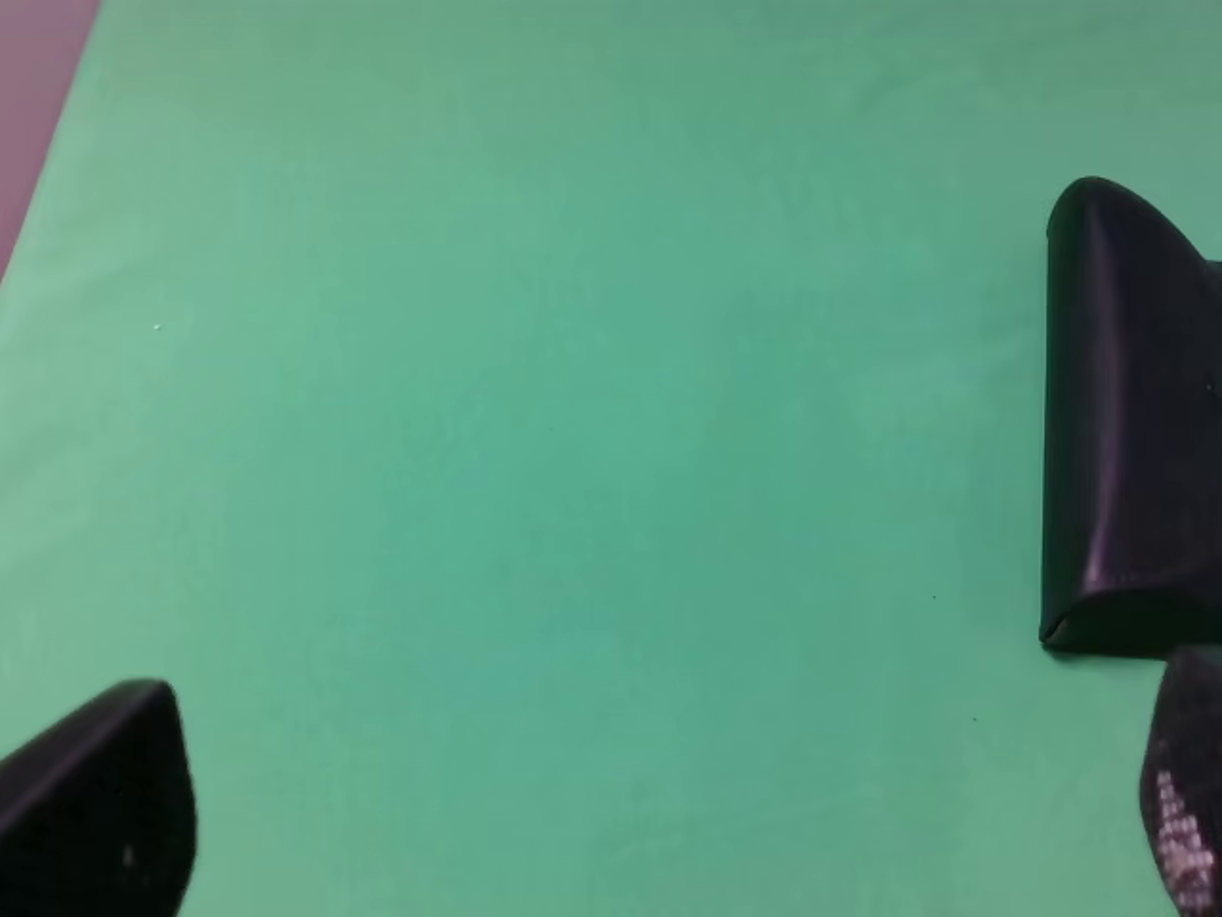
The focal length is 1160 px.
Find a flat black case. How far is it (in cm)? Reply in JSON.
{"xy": [1129, 440], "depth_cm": 34.9}
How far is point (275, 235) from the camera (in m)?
0.456
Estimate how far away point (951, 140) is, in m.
0.475
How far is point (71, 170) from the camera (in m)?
0.479
